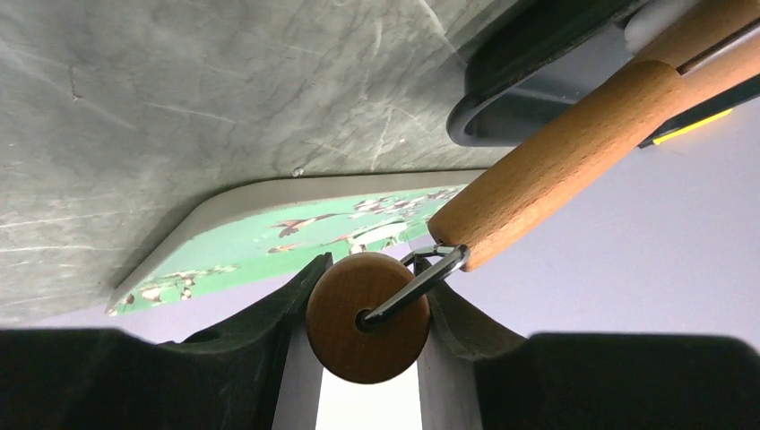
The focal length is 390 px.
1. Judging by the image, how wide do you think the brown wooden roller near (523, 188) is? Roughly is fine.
2cm
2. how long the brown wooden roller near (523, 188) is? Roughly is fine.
9cm
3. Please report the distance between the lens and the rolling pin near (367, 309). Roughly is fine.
10cm
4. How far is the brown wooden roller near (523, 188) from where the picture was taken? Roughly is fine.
12cm
